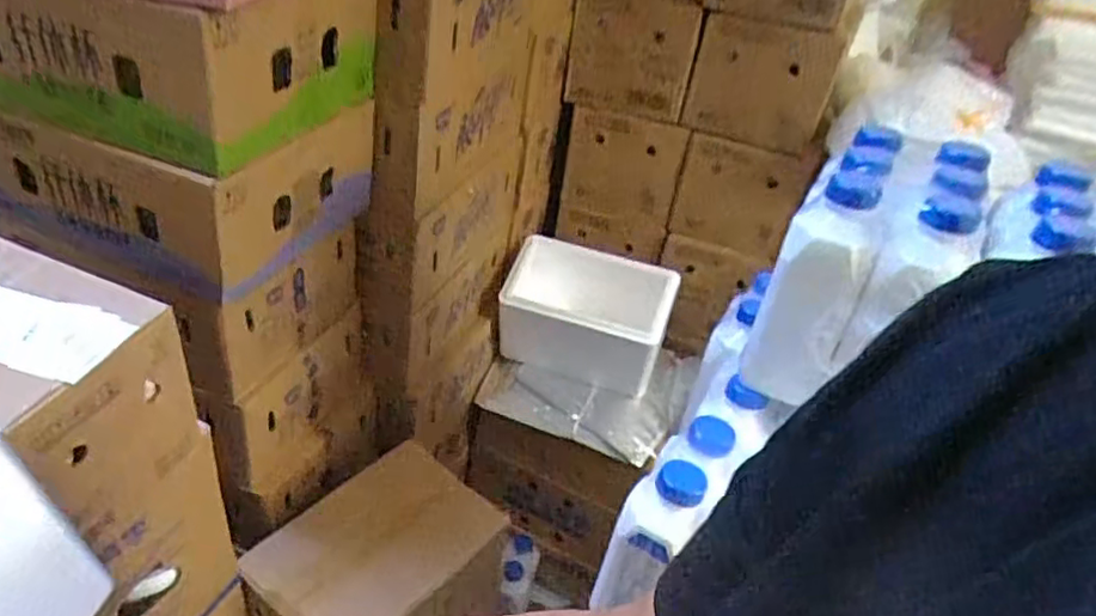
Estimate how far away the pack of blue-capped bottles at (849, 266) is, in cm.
67.9
